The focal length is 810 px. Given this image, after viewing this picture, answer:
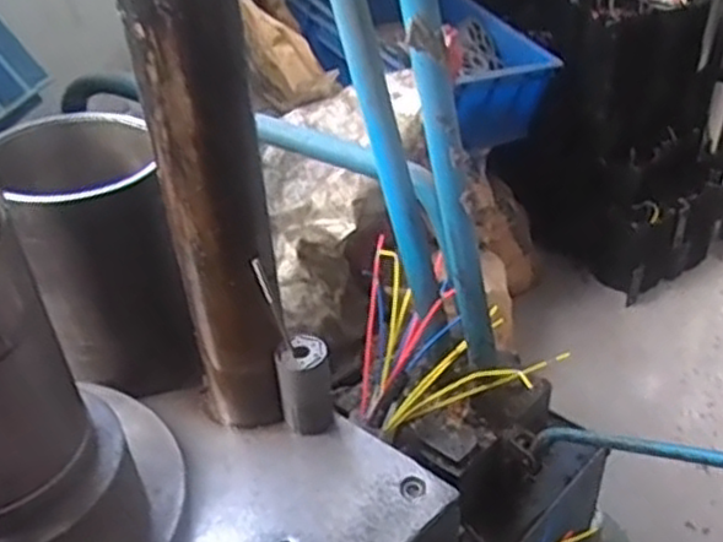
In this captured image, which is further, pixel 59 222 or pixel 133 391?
pixel 133 391

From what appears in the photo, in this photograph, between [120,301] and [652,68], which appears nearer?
[120,301]

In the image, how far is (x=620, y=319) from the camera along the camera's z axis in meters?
1.411

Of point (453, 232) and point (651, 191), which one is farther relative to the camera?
point (651, 191)

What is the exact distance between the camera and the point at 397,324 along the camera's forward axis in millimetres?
770

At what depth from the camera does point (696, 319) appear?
1427 millimetres

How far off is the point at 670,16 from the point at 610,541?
0.899m

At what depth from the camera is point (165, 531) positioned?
53.9 centimetres

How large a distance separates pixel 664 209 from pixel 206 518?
44.13 inches

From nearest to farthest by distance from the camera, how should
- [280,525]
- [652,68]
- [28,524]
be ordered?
[28,524]
[280,525]
[652,68]

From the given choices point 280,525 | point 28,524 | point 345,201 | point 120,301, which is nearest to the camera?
point 28,524

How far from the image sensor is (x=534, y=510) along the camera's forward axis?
78.7 cm

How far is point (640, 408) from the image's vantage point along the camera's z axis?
3.960 ft

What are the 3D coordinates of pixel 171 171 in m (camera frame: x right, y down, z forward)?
(-0.112, -0.057, 0.517)

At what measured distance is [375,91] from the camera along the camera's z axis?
648 millimetres

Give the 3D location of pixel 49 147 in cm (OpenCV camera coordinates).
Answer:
(-23.3, -8.9, 66.6)

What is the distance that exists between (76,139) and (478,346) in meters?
0.362

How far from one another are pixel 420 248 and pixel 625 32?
2.599 ft

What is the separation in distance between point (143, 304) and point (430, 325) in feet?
0.843

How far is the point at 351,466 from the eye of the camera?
1.964ft

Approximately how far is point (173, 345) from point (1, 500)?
210 millimetres

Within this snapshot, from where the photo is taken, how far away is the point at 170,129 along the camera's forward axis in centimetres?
50.1

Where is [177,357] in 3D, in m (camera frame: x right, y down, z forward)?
(-0.142, 0.070, 0.649)
